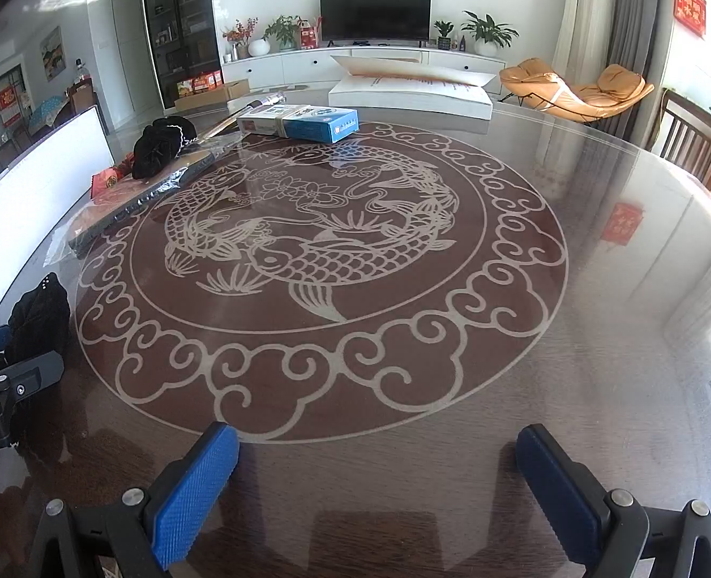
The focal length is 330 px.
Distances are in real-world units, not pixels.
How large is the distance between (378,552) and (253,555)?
43 mm

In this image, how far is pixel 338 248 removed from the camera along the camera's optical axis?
7.14 inches

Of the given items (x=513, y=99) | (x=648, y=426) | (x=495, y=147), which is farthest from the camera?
(x=513, y=99)

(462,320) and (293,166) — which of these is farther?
(293,166)

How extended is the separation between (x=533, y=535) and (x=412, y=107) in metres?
0.428

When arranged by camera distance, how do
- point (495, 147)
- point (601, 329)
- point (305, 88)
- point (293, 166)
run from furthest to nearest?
point (305, 88)
point (495, 147)
point (293, 166)
point (601, 329)

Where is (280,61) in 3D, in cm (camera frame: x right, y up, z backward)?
(-68.1, 201.3, -233.7)

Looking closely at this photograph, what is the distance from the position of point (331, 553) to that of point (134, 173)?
0.325 metres

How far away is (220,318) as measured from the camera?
0.152m

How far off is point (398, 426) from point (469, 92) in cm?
42.9

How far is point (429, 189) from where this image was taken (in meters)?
0.223

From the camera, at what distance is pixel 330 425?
11.4 cm

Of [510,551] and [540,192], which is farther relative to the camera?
[540,192]

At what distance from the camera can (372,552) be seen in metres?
0.081

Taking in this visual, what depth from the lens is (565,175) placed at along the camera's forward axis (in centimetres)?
25.4

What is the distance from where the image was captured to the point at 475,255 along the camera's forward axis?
0.174 meters

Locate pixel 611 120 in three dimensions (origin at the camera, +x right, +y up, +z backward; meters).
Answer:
(1.786, 1.312, -1.607)

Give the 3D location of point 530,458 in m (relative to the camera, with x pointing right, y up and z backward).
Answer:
(0.058, -0.055, -0.087)

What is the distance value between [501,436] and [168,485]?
0.113 m

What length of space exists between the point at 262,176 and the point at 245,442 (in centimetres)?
20.8

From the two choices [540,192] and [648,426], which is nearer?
[648,426]

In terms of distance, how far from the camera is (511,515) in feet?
0.276

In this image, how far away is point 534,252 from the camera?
17.5 cm
